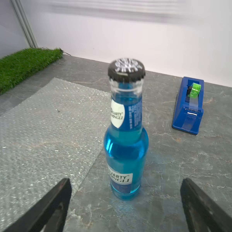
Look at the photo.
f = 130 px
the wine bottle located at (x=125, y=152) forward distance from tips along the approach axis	0.043 m
